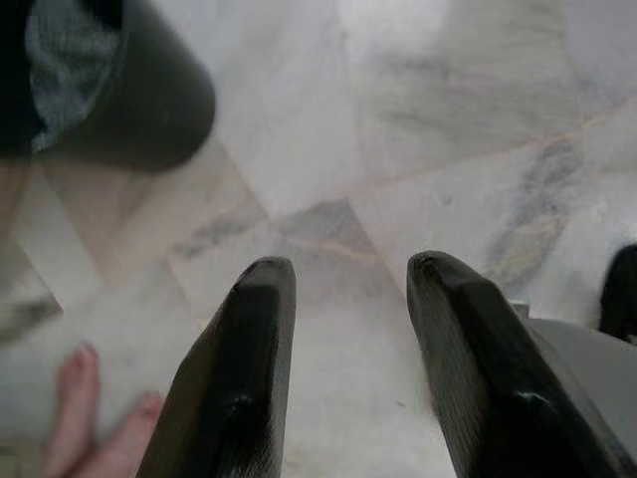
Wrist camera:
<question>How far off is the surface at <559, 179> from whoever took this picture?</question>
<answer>I'd say 0.601 m.</answer>
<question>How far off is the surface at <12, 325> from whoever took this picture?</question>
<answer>I'd say 0.834 m.</answer>
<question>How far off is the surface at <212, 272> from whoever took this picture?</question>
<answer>I'd say 0.696 m.</answer>
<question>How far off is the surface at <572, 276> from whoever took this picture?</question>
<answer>I'd say 0.591 m.</answer>
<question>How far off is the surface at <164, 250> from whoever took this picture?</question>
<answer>I'd say 0.727 m.</answer>
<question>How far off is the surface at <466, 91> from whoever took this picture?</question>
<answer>I'd say 0.633 m.</answer>
